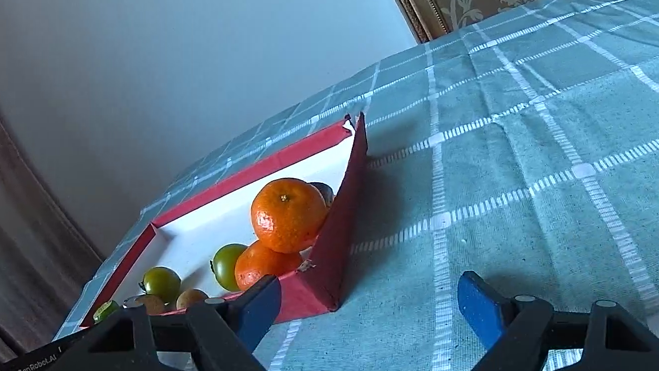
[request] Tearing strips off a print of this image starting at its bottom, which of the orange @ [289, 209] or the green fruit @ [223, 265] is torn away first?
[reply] the green fruit
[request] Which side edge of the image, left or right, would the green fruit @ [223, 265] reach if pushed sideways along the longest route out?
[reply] right
